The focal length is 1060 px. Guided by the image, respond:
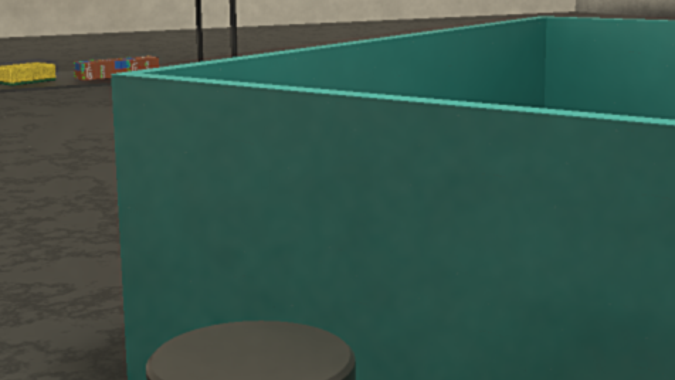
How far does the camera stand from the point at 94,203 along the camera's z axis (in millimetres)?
1264

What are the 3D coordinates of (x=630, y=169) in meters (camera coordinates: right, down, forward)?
(0.130, -0.009, 0.471)

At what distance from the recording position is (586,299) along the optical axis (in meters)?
0.50

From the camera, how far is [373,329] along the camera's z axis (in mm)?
576

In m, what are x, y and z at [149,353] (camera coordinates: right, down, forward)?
(-0.122, 0.106, 0.693)

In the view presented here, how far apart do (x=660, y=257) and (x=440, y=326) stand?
0.13m

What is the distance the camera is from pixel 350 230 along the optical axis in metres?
0.57

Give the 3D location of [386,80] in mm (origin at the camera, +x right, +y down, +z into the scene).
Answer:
(41, -92, 889)

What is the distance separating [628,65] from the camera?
1.07 m

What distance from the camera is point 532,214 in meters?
0.51

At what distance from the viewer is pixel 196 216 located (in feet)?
2.11

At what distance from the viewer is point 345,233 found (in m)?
0.58

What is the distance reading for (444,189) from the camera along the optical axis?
53.2cm
